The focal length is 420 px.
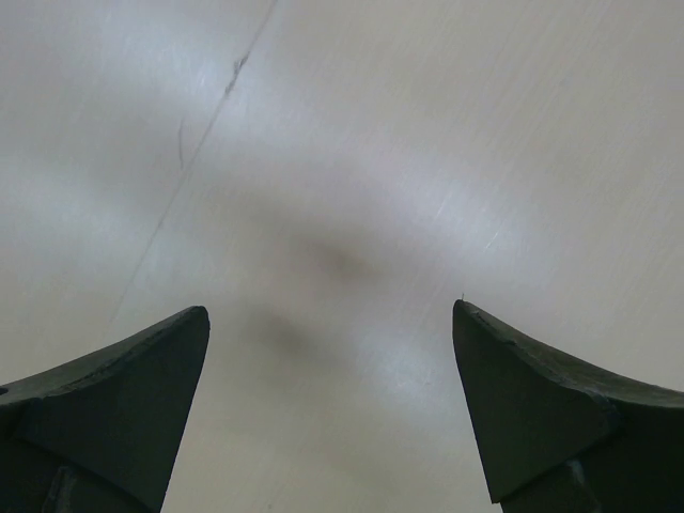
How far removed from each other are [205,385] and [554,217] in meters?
0.198

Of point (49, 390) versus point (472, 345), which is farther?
point (472, 345)

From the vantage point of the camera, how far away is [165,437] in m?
0.112

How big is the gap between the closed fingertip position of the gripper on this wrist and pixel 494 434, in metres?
0.065

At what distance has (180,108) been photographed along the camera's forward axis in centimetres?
19.3

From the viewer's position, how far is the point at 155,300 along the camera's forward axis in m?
0.205

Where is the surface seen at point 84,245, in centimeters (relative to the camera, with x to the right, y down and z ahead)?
(-12.3, -0.7, 19.8)

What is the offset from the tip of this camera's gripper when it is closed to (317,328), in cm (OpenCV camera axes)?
(-0.8, 1.6, 6.5)

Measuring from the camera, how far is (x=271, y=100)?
0.641 feet

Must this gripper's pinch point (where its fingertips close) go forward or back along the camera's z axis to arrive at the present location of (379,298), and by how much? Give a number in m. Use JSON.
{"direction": "forward", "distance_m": 0.065}

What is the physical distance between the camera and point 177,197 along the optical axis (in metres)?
0.198

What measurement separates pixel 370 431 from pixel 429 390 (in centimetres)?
3.8

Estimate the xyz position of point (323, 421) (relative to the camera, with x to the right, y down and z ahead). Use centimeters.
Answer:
(-1.1, 8.5, 22.2)

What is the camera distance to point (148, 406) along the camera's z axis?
0.103 meters

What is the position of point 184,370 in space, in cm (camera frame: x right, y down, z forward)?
(-4.8, 3.3, 12.5)

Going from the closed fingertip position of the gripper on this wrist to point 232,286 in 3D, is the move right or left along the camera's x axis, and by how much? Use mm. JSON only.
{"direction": "left", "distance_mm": 49}

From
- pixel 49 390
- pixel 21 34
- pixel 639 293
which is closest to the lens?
pixel 49 390

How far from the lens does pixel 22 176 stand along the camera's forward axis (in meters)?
0.191

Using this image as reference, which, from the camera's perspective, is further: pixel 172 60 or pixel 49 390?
pixel 172 60

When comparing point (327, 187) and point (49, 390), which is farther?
point (327, 187)

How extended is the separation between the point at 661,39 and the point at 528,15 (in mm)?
69

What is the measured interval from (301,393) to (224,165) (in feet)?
0.396

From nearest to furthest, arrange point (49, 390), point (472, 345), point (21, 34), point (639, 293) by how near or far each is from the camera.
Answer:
point (49, 390) → point (472, 345) → point (21, 34) → point (639, 293)

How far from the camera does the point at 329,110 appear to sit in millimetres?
198

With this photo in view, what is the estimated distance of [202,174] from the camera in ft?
0.649

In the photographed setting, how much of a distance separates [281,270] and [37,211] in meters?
0.116

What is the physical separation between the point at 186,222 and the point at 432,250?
12.1 centimetres
